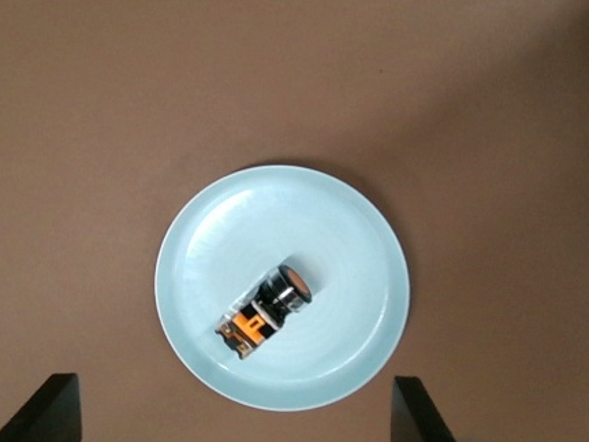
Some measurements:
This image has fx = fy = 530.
Tell me the along-axis distance from the gripper's tips to the light blue plate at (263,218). Answer in mm. Just the number.
229
The light blue plate: does the gripper go up or down in its camera picture to point straight at it?
up
sideways move needed to align with the light blue plate in mm? Just the number. Use signs: + is right.
5
